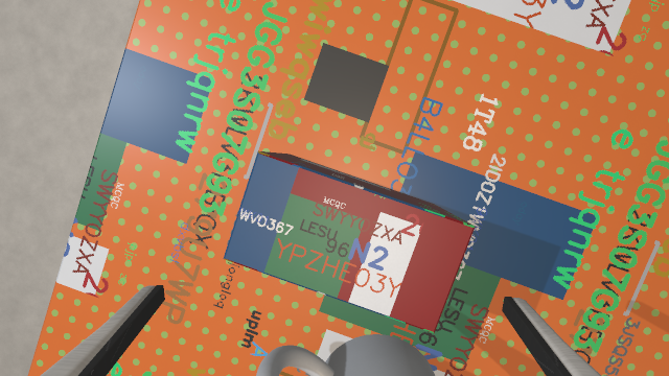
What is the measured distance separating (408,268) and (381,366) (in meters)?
0.073

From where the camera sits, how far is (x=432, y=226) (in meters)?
0.143

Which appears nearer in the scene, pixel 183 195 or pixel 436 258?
pixel 436 258

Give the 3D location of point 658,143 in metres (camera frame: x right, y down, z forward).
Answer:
(0.176, -0.024, 0.208)

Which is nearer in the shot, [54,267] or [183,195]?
[183,195]

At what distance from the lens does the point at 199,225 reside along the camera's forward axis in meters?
0.223

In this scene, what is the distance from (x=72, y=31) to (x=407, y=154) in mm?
1247

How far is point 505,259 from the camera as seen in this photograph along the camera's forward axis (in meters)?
0.216

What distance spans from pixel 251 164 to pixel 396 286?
0.377 ft

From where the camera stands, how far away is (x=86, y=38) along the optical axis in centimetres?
108.3

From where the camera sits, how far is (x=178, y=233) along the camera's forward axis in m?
0.224

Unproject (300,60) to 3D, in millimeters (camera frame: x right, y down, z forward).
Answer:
(-19, -72, 213)

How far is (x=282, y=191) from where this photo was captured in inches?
5.69

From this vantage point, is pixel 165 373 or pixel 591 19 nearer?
pixel 591 19

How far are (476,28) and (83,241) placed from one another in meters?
0.257

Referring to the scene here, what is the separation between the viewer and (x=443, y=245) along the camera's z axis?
143mm

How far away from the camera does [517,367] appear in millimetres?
220
